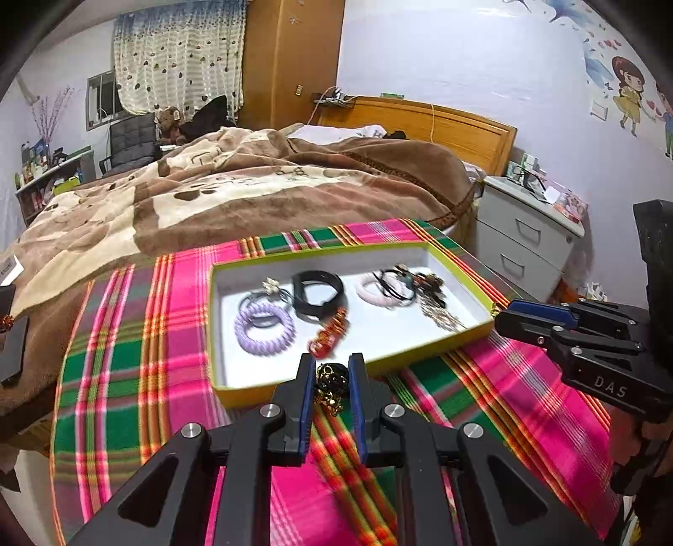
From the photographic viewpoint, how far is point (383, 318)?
0.854 feet

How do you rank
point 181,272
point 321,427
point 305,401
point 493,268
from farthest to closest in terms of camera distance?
point 493,268, point 181,272, point 321,427, point 305,401

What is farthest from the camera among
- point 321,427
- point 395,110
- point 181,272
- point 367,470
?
point 395,110

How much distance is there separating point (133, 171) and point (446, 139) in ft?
5.201

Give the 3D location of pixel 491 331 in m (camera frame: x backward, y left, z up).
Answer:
(-0.262, -0.187, -0.044)

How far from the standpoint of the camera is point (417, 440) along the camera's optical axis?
6.4cm

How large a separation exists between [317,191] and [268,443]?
0.715m

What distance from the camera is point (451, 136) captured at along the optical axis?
3.479 feet

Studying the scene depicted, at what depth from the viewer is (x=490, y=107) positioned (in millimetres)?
878

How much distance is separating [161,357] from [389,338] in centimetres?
21.8

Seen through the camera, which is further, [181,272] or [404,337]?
[181,272]

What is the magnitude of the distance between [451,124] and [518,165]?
0.425 meters

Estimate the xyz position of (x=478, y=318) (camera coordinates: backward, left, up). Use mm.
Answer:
(-270, -170, -29)

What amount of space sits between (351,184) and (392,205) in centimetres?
20.6

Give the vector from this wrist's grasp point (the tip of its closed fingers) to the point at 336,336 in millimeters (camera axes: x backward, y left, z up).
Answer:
(-101, -3, -4)

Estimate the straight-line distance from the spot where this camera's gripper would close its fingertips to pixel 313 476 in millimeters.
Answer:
89

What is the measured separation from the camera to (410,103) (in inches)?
45.76

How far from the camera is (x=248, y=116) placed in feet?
5.910

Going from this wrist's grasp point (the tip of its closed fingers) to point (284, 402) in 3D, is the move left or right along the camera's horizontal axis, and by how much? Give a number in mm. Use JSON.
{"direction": "left", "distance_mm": 17}

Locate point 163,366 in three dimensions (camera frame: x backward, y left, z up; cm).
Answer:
(-18.8, 15.2, -6.5)

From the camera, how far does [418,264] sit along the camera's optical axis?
347 millimetres

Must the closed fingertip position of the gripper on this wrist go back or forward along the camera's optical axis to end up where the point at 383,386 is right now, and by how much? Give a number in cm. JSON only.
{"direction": "back", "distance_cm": 3.7}

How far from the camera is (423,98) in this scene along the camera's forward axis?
44.89 inches

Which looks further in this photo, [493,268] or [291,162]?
[291,162]

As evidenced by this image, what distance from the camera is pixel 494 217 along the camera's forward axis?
0.756m

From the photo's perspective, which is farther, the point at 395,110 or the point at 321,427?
the point at 395,110

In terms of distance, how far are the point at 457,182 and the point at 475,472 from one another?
911mm
